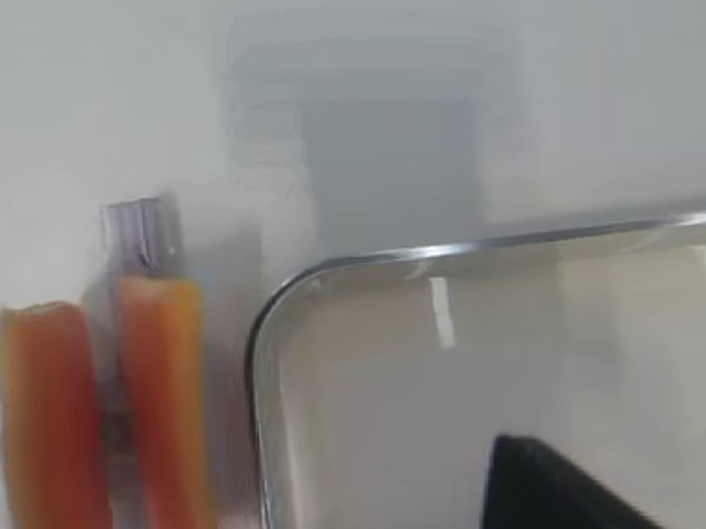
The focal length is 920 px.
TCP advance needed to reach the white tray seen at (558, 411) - 0.134 metres
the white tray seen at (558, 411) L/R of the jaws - Right
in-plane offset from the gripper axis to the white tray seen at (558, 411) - 0.100 metres right, 0.071 metres down
